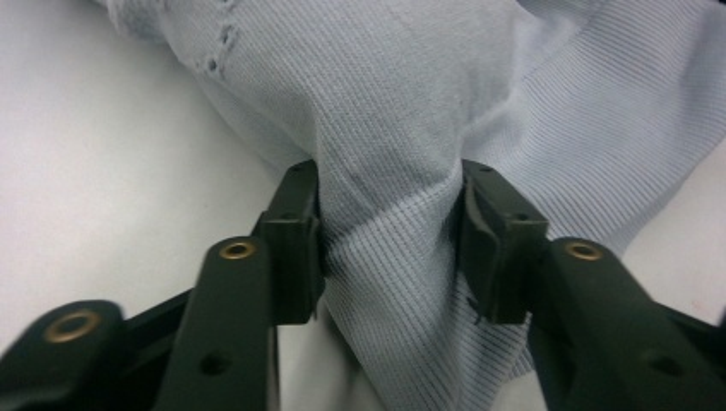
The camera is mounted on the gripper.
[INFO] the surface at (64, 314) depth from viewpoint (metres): 0.061
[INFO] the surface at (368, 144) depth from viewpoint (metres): 0.089
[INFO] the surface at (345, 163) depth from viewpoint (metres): 0.089
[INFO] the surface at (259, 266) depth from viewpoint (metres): 0.069
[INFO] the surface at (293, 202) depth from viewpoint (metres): 0.085
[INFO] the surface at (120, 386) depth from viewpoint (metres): 0.061
